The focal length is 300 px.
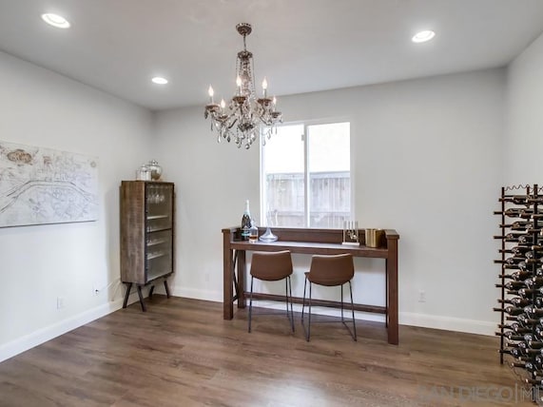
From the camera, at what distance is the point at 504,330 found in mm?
3100

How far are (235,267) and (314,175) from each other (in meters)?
1.55

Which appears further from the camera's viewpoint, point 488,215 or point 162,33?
point 488,215

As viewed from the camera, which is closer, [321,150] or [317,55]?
[317,55]

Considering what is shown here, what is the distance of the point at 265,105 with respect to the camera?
2.20 metres

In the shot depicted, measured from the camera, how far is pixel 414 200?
3.43 meters

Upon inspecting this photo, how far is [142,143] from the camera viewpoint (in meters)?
4.25

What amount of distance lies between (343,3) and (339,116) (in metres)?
1.69

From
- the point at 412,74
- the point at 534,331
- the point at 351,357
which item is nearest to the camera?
the point at 534,331

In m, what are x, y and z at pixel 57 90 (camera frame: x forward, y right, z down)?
(3.08, -2.23, -1.17)

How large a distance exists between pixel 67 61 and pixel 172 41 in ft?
3.80

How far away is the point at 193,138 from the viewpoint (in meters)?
4.26

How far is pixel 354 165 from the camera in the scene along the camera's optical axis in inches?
143

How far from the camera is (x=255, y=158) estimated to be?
4006mm

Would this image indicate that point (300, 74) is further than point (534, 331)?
Yes

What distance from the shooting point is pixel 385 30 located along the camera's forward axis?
2393 mm

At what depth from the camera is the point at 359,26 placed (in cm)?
232

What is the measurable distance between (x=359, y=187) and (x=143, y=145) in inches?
118

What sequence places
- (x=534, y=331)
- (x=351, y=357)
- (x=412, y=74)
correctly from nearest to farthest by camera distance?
1. (x=534, y=331)
2. (x=351, y=357)
3. (x=412, y=74)

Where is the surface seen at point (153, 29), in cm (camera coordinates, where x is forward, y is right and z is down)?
(229, -90, -133)

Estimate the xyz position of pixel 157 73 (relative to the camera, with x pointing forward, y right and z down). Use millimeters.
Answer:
(3098, -1182, -1343)

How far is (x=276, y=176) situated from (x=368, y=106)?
1380 millimetres

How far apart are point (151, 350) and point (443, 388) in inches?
95.8
